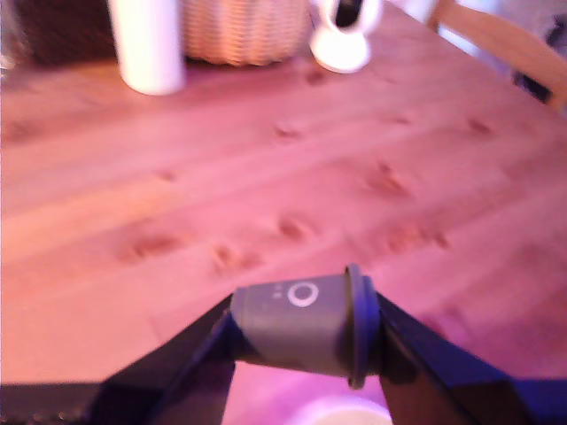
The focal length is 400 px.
1. Please tell me the depth of the spot at (342, 150) as seen from the camera. (in m)
About 0.436 m
2. camera distance: the spot at (323, 204) less than the spot at (214, 282)? (yes/no)
No
3. Is the spot at (344, 320) less than 0.049 m from the camera? (yes/no)
No
4. I'm wondering how far the spot at (344, 320) is from the spot at (323, 204). (in m)
About 0.283 m
5. Distance to the spot at (73, 350) exceeds distance to the spot at (326, 346) by how much? (in m)
About 0.172 m
6. What's the camera's distance to the spot at (399, 319)? (in m)
About 0.106 m
